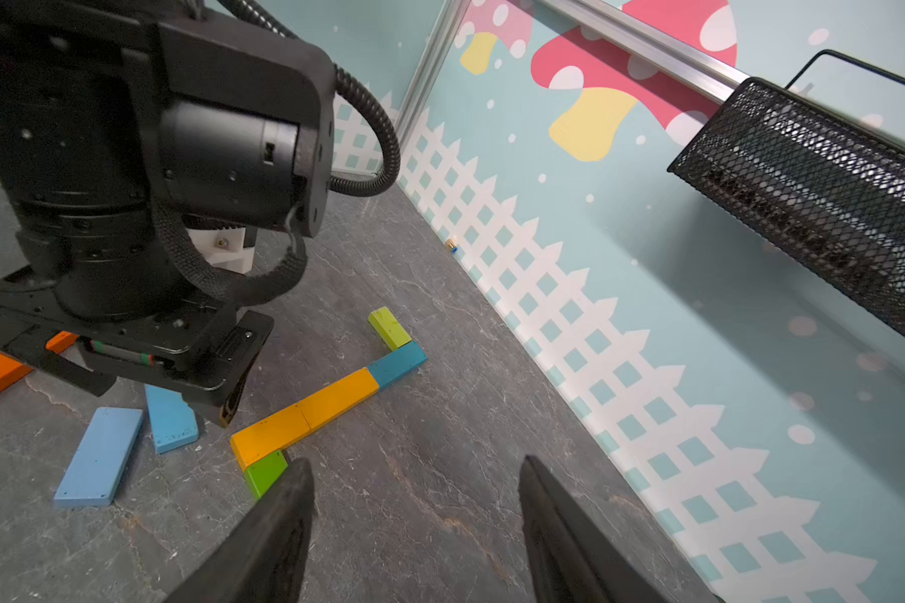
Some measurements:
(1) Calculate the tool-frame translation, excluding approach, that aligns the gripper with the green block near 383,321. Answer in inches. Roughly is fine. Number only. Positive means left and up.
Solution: (2, -6)
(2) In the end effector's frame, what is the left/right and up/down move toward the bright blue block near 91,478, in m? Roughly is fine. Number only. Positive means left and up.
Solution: (0.23, -0.12)
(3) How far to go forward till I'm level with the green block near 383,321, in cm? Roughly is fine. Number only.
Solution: 34
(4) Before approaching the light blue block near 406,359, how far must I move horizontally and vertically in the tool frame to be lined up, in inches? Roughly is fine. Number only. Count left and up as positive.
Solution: (1, -7)
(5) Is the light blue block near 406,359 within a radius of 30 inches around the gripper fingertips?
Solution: yep
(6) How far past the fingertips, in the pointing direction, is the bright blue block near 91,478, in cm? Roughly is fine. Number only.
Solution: 9
